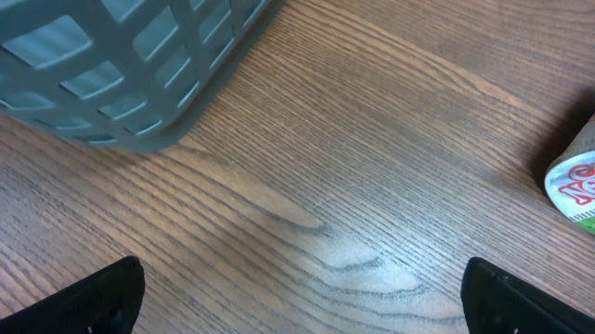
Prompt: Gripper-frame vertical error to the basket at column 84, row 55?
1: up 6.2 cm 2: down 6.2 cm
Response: 1

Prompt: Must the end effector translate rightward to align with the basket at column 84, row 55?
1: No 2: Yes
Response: 1

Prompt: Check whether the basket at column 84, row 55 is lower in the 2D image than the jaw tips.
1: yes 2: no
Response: 2

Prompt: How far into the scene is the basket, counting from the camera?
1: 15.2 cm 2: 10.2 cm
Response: 2

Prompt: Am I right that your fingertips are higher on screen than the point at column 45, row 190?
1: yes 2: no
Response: 2

